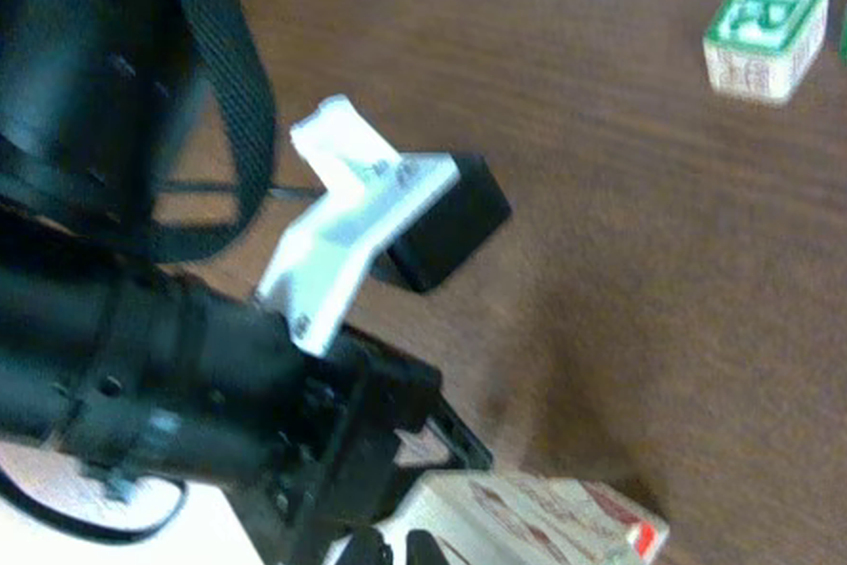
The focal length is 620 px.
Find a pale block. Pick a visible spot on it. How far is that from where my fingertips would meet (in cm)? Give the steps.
Where the fingertips would meet: pixel (388, 559), depth ≈ 9.5 cm
Pale block: pixel (765, 31), depth ≈ 22.3 cm
Forward = object depth − fingertip depth = 22.3 − 9.5 = 12.8 cm
Right of the fingertips ≈ 13.7 cm
Down from the fingertips ≈ -14.4 cm
Total distance = √(forward² + right² + down²) = √(12.8² + 13.7² + (-14.4)²) = 23.6 cm
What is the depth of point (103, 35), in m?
0.127
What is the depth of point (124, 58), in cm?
13.0
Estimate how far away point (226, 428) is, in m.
0.170
